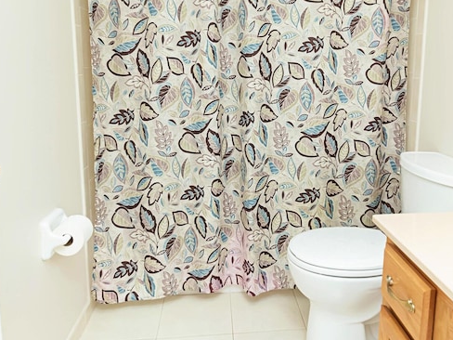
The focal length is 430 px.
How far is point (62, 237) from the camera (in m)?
1.46
